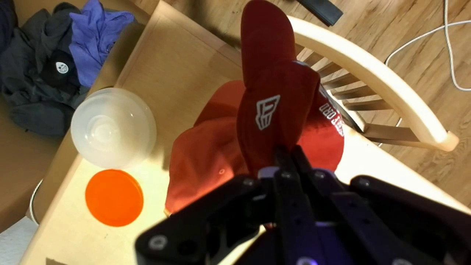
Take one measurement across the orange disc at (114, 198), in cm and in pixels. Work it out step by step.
True size ≈ 15.3 cm
Edges: (85, 198), (143, 198)
Size in the image = 143 − 85 = 58 px
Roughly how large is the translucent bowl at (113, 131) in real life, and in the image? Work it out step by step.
True size ≈ 19.0 cm
Edges: (113, 88), (113, 168)
Size in the image = 168 − 88 = 80 px
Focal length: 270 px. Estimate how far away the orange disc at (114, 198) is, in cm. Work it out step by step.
Depth = focal length × true size ÷ size in the image = 270 × 15.3 ÷ 58 = 71.2 cm
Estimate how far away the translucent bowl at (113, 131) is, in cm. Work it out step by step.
Depth = focal length × true size ÷ size in the image = 270 × 19.0 ÷ 80 = 64.1 cm
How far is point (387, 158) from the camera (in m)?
0.625
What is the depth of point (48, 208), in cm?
74.1
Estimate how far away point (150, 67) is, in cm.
64.0
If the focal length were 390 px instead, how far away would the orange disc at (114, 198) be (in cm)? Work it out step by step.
Depth = focal length × true size ÷ size in the image = 390 × 15.3 ÷ 58 = 102.9 cm
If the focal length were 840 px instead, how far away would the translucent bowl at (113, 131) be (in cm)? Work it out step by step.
Depth = focal length × true size ÷ size in the image = 840 × 19.0 ÷ 80 = 199.5 cm
